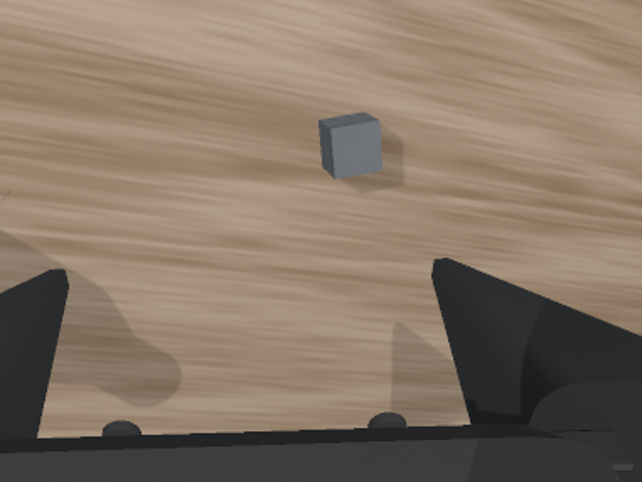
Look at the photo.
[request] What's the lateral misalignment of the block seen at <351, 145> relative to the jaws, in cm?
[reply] My estimate is 4.5 cm right.
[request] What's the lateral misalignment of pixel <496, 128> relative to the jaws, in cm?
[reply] My estimate is 12.2 cm right.
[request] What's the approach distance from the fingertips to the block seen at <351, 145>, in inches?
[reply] About 4.7 in, forward only.
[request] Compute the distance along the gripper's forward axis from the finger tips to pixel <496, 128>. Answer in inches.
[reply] I'd say 5.9 in.
